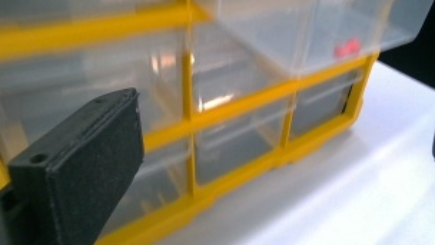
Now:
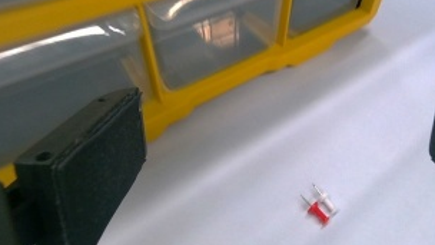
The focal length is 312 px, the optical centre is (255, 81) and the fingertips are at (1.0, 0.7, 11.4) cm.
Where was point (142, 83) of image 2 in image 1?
[180, 182]
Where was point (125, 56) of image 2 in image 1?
[173, 165]
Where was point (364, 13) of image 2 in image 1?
[348, 118]
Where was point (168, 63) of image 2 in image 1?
[201, 167]
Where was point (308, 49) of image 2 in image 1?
[304, 149]
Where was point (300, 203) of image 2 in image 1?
out of view
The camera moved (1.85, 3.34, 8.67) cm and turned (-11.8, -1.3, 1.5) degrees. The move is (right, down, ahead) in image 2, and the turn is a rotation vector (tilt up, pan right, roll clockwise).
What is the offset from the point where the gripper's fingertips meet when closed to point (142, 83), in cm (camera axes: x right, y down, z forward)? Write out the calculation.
Match in image 1: (180, 182)
Lens distortion: small
Corrected for the turn = (180, 182) rotated by (11.8, 1.3, -1.5) degrees = (192, 116)
Shift in x = 192 - 142 = 50 px
Pixels from centre = 192 - 255 = -63 px
Depth = (focal length * move right - pixels from centre * move ahead) / shift = (312 * 1.85 - (-63) * 8.67) / 50 = (577.2 - (-546.21)) / 50 = 1123.41 / 50 = 22.5 cm
Right of the camera = (x - centre x) * depth / focal length = (142 - 255) * 22.5 / 312 = -8.1 cm
Down from the camera = (y - centre y) * depth / focal length = (83 - 81) * 22.5 / 312 = 0.1 cm
From the fingertips = (right, down, depth) - fingertips = (-8.1, 0.1, 22.5) - (1.0, 0.7, 11.4) = (-9.1, -0.6, 11.1) cm
If I closed now, would that point be between the fingertips? no
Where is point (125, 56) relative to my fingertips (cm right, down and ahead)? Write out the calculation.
Match in image 1: (173, 165)
Lens distortion: small
Corrected for the turn = (173, 165) rotated by (11.8, 1.3, -1.5) degrees = (184, 100)
Shift in x = 184 - 125 = 59 px
Pixels from centre = 184 - 255 = -71 px
Depth = (focal length * move right - pixels from centre * move ahead) / shift = (312 * 1.85 - (-71) * 8.67) / 59 = (577.2 - (-615.57)) / 59 = 1192.77 / 59 = 20.2 cm
Right of the camera = (x - centre x) * depth / focal length = (125 - 255) * 20.2 / 312 = -8.4 cm
Down from the camera = (y - centre y) * depth / focal length = (56 - 81) * 20.2 / 312 = -1.6 cm
From the fingertips = (right, down, depth) - fingertips = (-8.4, -1.6, 20.2) - (1.0, 0.7, 11.4) = (-9.4, -2.3, 8.8) cm
If I closed now, would that point be between the fingertips? no
